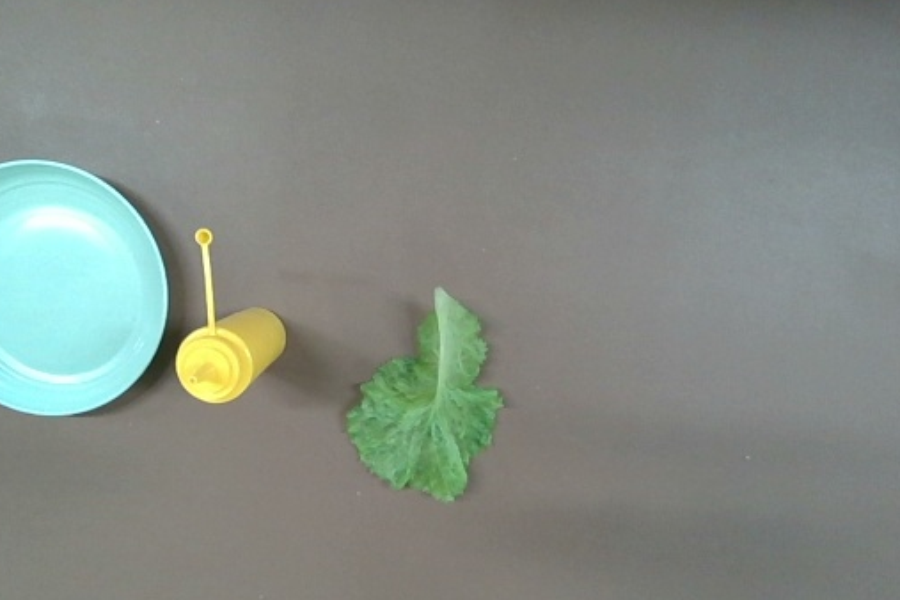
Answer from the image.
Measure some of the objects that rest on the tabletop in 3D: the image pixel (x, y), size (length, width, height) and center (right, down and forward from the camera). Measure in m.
1. yellow sauce bottle: [221, 359], [0.101, 0.047, 0.152], [-0.145, 0.004, 0.469] m
2. green lettuce leaf: [419, 423], [0.153, 0.110, 0.032], [-0.009, 0.086, 0.545] m

